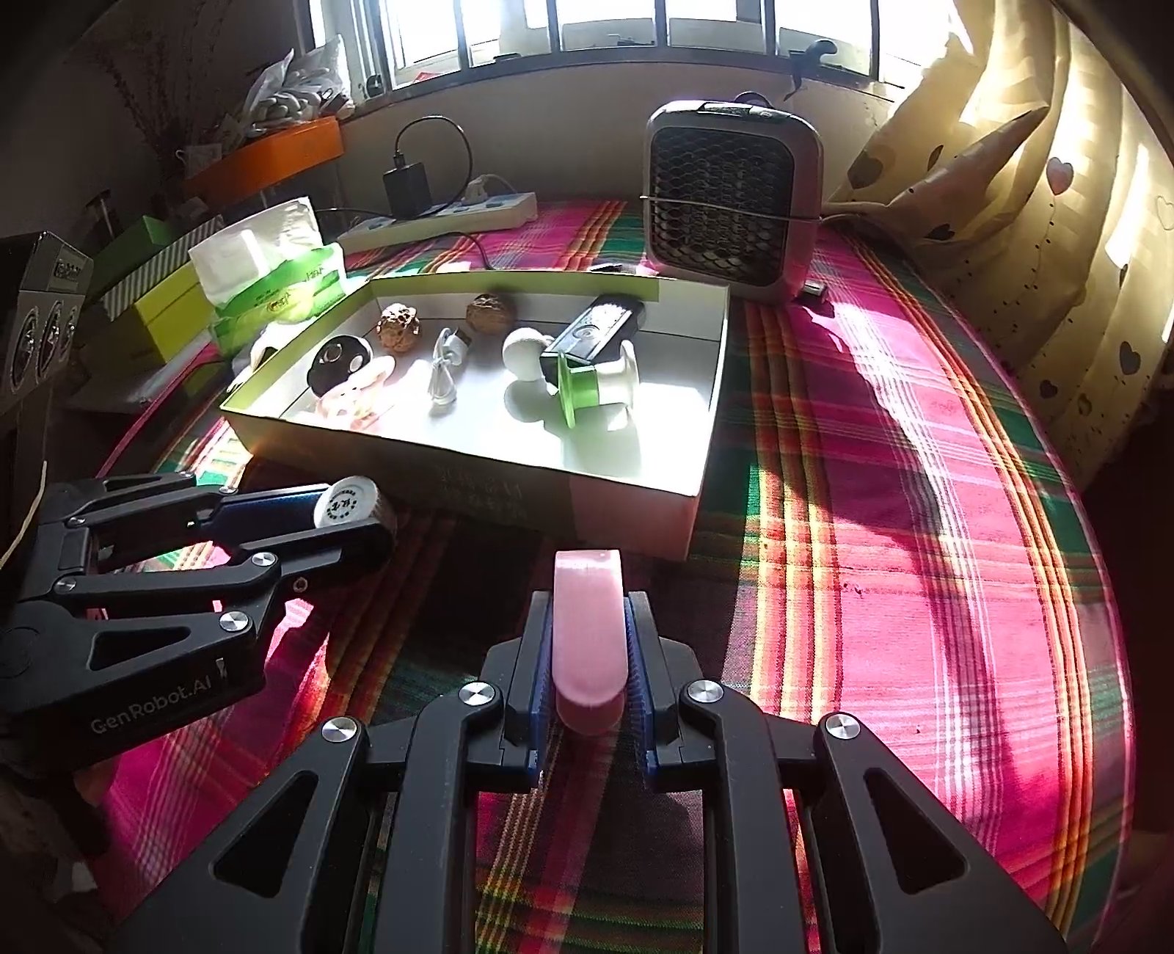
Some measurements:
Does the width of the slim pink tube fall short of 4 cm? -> yes
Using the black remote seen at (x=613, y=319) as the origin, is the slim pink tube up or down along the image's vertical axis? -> down
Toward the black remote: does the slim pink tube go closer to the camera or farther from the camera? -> farther
